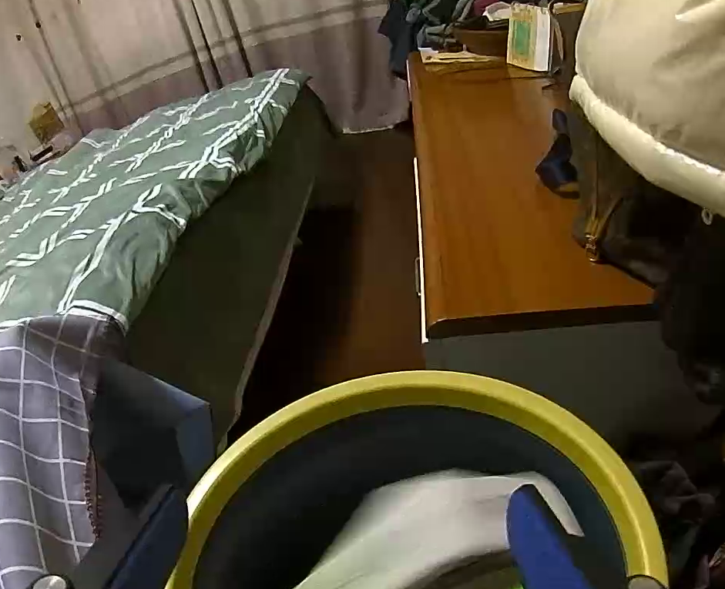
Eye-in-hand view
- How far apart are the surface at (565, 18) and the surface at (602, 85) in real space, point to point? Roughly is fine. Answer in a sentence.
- A string stretched from the surface at (565, 18) to the surface at (602, 85) would measure 298 mm.
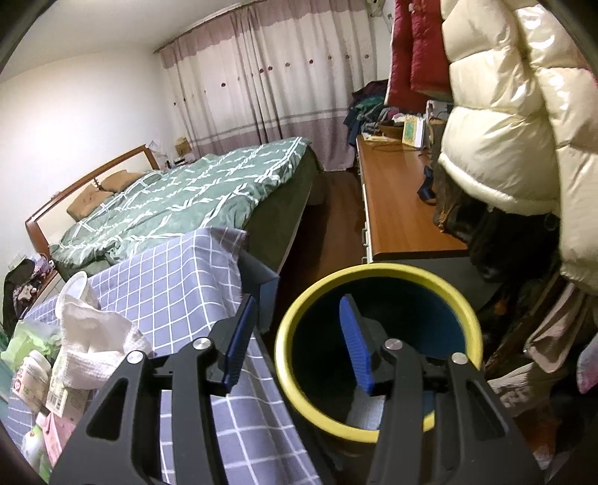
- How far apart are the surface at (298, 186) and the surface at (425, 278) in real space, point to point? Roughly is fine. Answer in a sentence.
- A string stretched from the surface at (298, 186) to the surface at (425, 278) would measure 1311 mm.
